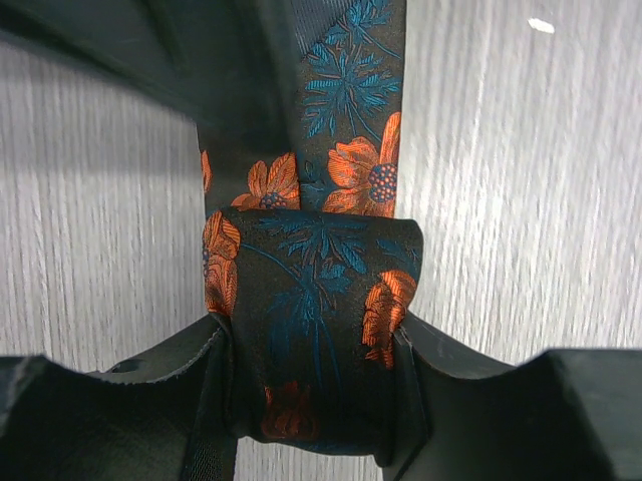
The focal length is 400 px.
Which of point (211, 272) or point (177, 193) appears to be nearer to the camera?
point (211, 272)

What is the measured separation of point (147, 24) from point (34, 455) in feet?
0.251

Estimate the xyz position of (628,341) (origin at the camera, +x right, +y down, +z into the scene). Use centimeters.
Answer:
(12.2, 3.9, 15.6)

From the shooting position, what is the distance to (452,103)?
144mm

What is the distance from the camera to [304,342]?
4.12 inches

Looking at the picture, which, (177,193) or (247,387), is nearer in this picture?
(247,387)

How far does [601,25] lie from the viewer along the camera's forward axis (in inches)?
5.44

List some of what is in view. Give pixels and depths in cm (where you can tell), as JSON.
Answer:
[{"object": "dark tie", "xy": [341, 150]}, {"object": "coil", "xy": [316, 291], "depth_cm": 10.6}]

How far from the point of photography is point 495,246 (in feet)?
0.496

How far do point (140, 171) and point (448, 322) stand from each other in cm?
13.4

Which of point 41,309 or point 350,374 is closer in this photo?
point 350,374

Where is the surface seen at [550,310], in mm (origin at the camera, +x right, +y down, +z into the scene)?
(90, 27, 154)

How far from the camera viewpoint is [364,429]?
105 millimetres

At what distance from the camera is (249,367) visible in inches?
4.14

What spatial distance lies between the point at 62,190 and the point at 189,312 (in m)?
0.068

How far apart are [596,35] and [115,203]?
0.617 ft

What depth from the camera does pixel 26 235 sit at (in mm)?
156

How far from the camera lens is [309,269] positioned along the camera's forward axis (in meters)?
0.108
